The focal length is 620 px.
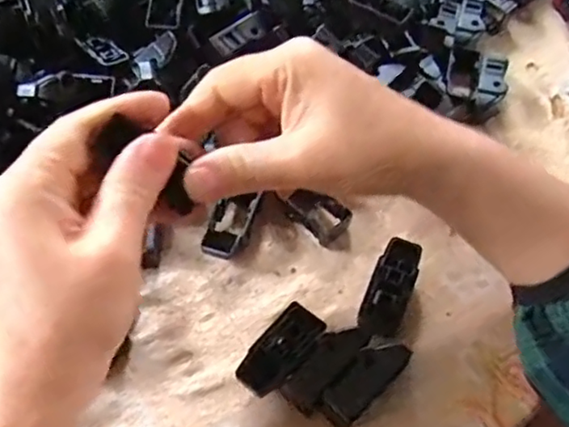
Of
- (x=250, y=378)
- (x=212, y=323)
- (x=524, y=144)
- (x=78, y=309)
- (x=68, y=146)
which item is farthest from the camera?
(x=524, y=144)

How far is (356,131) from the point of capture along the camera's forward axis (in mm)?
247

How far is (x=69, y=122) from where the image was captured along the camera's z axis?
23.1 cm

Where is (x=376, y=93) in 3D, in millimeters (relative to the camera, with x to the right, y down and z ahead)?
(37, -49, 251)

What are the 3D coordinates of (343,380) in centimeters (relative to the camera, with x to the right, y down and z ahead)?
(2.8, 7.9, 29.5)

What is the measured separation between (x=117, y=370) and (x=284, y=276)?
3.88 inches

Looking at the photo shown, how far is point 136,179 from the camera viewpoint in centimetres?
22.9

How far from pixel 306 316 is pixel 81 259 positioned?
0.134 meters

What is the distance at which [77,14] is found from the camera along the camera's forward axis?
391mm

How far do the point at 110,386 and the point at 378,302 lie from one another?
5.48 inches

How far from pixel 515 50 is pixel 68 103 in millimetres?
313

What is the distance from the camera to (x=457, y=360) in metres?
0.316

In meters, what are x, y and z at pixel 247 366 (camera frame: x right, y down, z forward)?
(-0.017, 0.073, 0.295)

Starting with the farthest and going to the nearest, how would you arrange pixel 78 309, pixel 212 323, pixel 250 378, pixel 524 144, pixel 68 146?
pixel 524 144 > pixel 212 323 > pixel 250 378 > pixel 68 146 > pixel 78 309

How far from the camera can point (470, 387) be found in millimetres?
310

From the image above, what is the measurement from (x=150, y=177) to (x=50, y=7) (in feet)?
0.649

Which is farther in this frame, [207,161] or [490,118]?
[490,118]

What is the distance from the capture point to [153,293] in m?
0.332

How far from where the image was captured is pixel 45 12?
37.0 cm

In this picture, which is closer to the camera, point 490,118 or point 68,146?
point 68,146

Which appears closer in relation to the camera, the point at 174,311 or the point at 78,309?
the point at 78,309

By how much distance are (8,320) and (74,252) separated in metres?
0.030

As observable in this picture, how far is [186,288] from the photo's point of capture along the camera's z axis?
0.334m
